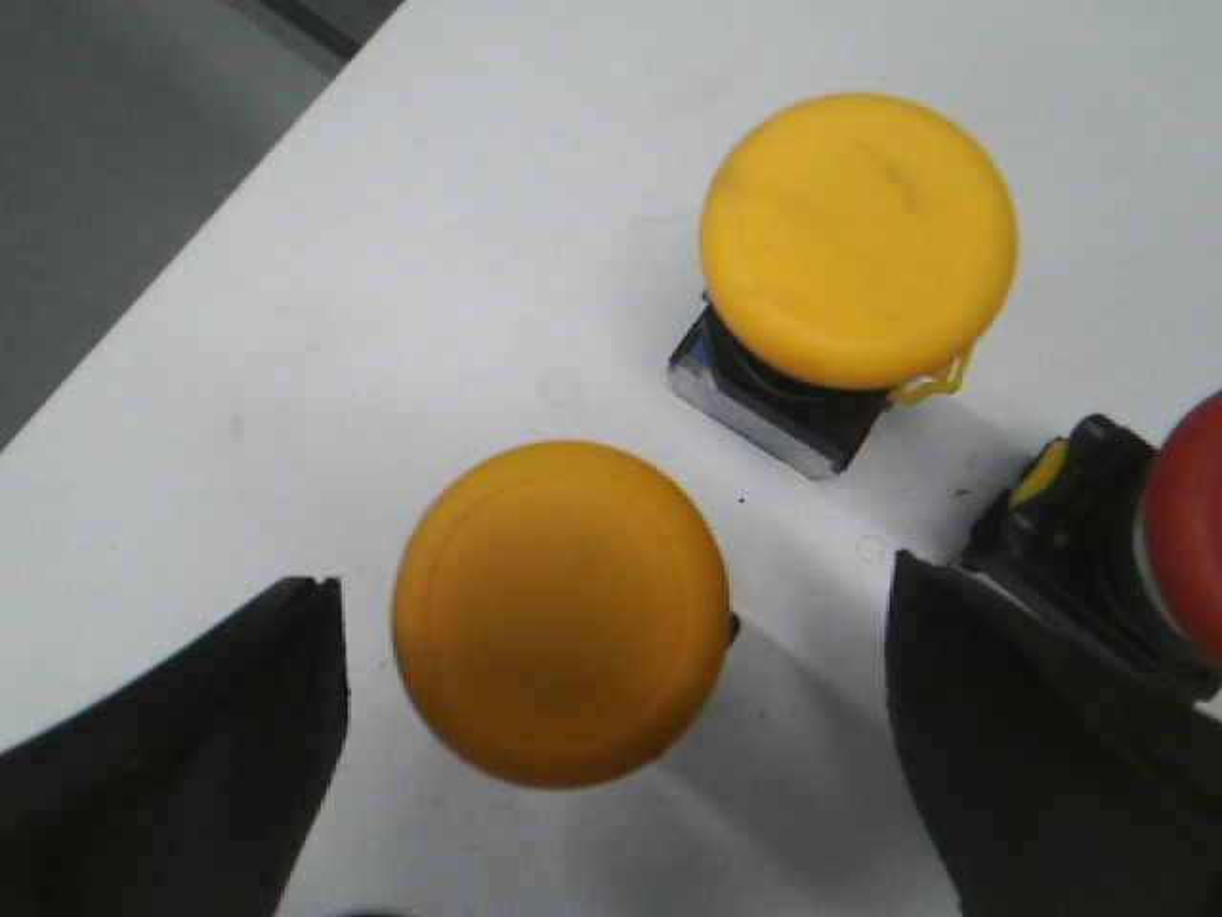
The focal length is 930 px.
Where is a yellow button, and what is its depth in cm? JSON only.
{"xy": [562, 593], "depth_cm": 10.4}
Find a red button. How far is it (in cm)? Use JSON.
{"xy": [1180, 511], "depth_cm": 10.3}
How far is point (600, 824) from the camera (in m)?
0.170
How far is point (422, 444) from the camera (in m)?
0.187
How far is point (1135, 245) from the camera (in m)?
0.190
